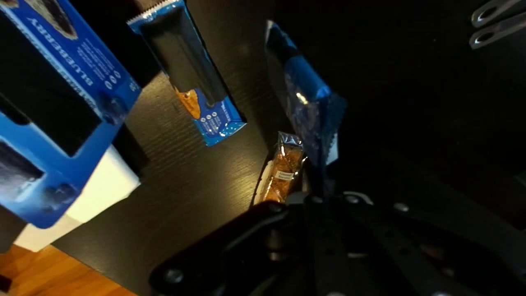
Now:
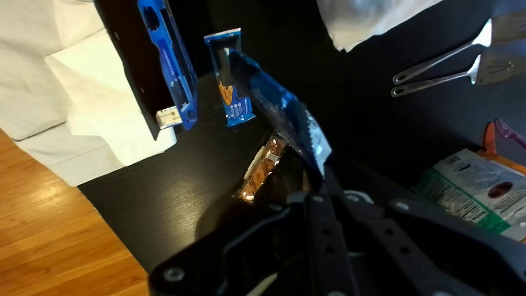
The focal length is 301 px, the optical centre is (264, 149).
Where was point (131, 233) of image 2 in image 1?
[131, 283]
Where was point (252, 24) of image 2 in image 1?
out of view
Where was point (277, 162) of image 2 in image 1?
[291, 180]
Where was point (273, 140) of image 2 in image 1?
[282, 152]
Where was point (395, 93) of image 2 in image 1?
[478, 43]
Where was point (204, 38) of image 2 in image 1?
[129, 24]
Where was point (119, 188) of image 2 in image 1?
[95, 240]
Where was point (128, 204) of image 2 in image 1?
[114, 255]
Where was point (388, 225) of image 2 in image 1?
on the gripper
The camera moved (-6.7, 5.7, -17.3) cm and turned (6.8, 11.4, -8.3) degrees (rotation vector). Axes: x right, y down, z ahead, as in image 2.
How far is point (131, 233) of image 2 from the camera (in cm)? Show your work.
Same point in image 1: (131, 283)
Lens distortion: small
Corrected for the turn = (131, 283) rotated by (-6.8, -11.4, 8.3) degrees = (14, 320)
Disparity in x = 14 − 131 = -117 px
Pixels from centre = 14 − 264 = -250 px
Depth = (focal length × move right − pixels from centre × move ahead) ÷ disparity = (301 × (-6.7) − (-250) × (-17.3)) ÷ (-117) = (-2016.7 − 4325) ÷ (-117) = -6341.7 ÷ (-117) = 54.2 cm
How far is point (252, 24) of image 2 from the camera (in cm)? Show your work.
Same point in image 1: out of view, so can't triangulate
Depth by eye ≈ 42.1 cm
